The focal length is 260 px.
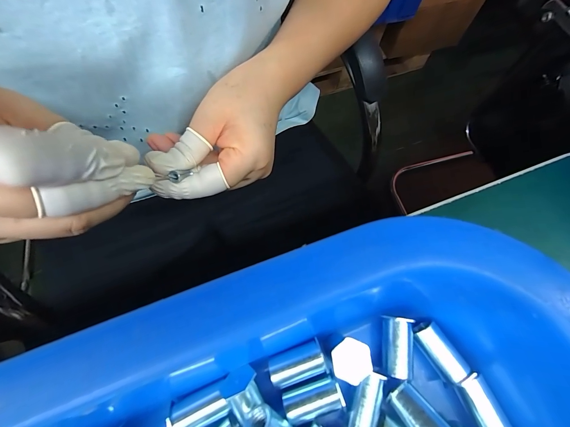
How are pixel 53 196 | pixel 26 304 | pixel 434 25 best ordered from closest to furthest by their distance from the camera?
pixel 53 196, pixel 26 304, pixel 434 25

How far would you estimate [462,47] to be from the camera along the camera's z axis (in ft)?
3.554

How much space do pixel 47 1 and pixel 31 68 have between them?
4.0cm

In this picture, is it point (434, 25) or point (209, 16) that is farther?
point (434, 25)

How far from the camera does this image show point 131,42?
0.173 metres

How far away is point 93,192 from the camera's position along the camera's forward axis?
0.118m

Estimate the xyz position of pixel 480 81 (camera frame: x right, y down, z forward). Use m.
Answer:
(0.749, -0.509, 0.997)

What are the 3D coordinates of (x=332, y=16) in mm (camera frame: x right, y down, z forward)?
(43, -178, 234)

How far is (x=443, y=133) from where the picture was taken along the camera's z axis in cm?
107.5

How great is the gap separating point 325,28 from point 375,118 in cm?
18.6

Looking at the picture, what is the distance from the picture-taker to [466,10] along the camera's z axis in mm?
967

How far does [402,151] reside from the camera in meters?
1.207

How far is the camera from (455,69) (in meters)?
1.090

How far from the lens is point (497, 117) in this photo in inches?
21.72

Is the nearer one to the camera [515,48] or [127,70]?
[127,70]

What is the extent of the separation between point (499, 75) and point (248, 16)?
3.766ft

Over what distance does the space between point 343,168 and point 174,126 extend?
0.286 m

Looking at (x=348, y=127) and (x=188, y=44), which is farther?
(x=348, y=127)

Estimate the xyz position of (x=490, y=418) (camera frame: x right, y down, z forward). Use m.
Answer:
(0.056, 0.056, 0.071)

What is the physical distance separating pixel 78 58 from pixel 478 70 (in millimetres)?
1310

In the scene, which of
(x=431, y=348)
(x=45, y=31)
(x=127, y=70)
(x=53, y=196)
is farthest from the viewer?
(x=127, y=70)

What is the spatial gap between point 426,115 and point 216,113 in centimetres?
124.3

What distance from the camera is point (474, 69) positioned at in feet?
3.377
